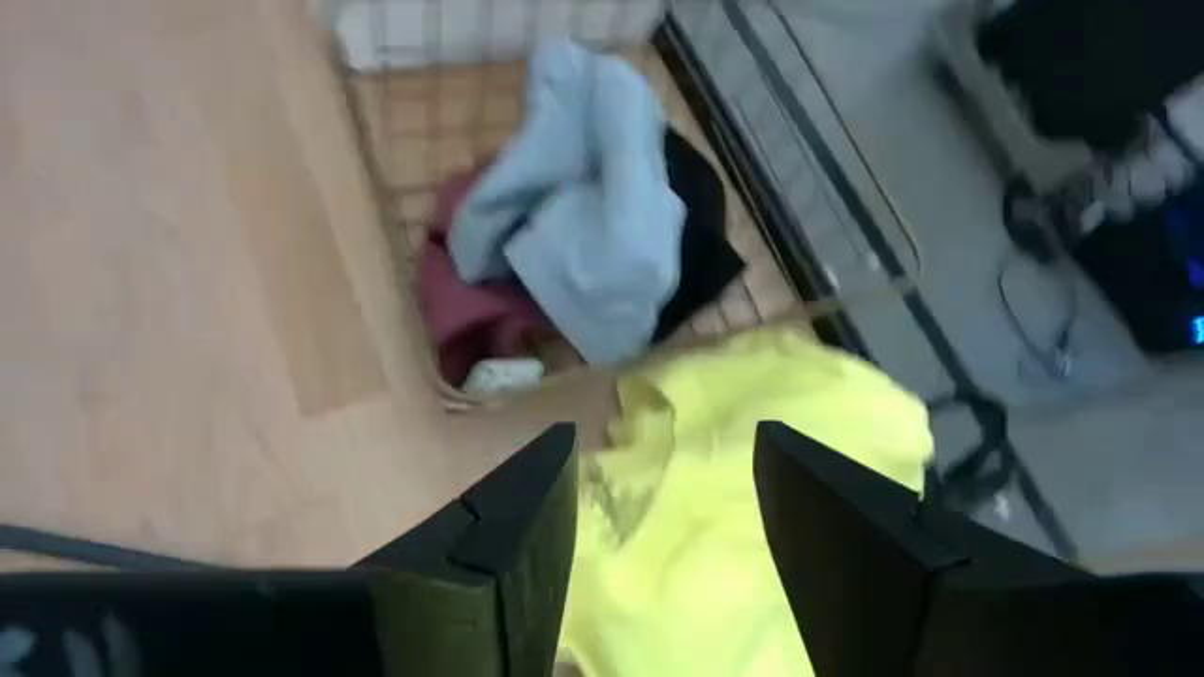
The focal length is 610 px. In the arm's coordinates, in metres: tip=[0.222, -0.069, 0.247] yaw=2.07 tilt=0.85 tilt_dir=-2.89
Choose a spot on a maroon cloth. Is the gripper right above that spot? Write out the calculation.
Maroon cloth: at (463, 301)
Spot straight below the gripper: (497, 576)
Error right in the picture ≈ -0.036 m
Error up in the picture ≈ 0.129 m
Picture right, in the arm's axes = (cos(yaw), sin(yaw)) = (cos(2.07), sin(2.07)) = (-0.479, 0.878)
Picture up, in the arm's axes = (-sin(yaw), cos(yaw)) = (-0.878, -0.479)
Move = error right × picture right + error up × picture up = -0.036 × (-0.479, 0.878) + 0.129 × (-0.878, -0.479) = (-0.096, -0.093) m
Goal = tip + move = (0.222, -0.069) + (-0.096, -0.093) = (0.126, -0.162) m
Distance to move = √((-0.096)² + (-0.093)²) = 0.134 m
Lined up (within 0.02 m)? 0.134 ≥ 0.02, so no
